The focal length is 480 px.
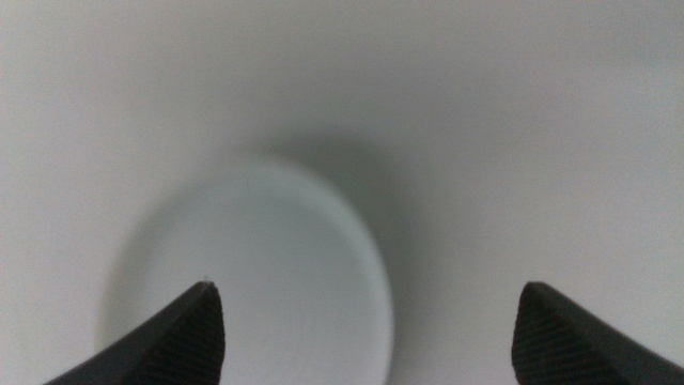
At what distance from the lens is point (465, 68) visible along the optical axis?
0.918 feet

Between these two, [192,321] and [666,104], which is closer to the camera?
[192,321]

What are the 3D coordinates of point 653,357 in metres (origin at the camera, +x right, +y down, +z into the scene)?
(0.055, 0.028, 0.083)

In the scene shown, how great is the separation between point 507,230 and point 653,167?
2.98 inches

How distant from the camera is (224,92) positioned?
32.5 cm

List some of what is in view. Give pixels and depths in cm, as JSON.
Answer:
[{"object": "white bowl", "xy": [257, 279], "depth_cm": 29.1}]

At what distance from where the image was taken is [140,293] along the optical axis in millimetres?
311

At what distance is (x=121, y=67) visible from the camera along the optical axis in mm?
352

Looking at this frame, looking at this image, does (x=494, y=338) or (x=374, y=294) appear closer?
(x=494, y=338)

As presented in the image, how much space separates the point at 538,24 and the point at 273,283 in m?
0.21

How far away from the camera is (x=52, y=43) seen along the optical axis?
1.231ft

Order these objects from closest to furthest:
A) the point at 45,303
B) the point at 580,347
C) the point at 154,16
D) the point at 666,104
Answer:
1. the point at 580,347
2. the point at 666,104
3. the point at 45,303
4. the point at 154,16

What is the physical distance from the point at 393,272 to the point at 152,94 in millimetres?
210

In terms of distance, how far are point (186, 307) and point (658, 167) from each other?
0.783 feet

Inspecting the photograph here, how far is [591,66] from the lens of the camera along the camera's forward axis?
25.8cm

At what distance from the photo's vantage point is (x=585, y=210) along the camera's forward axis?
246mm

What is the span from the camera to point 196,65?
335 millimetres

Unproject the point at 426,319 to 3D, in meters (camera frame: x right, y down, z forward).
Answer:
(0.049, 0.066, 0.258)
